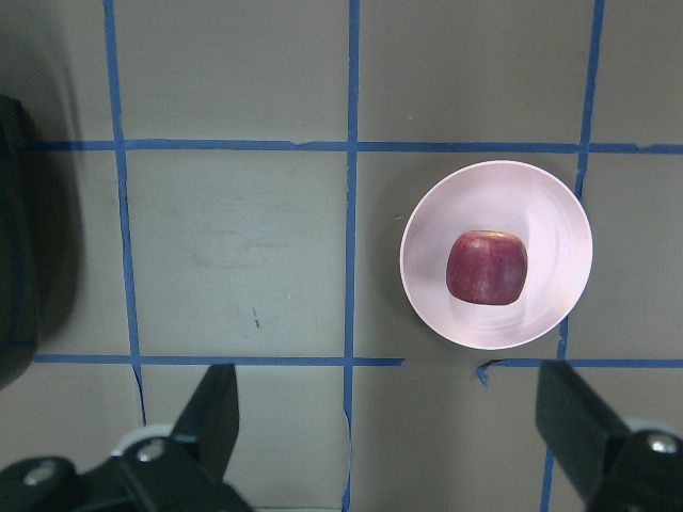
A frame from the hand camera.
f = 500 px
Prompt: I want to know how far the spot at pixel x=604, y=322 is from the camera. Report lengths in cm.
Response: 54.5 cm

Prompt: In the actual world, the plate seen at x=538, y=208 is how far from the apple seen at x=487, y=267? Report lengths in cm.
Response: 10.2 cm

Prompt: camera to the apple seen at x=487, y=267 distance pls
Report lengths in cm.
Response: 45.8 cm

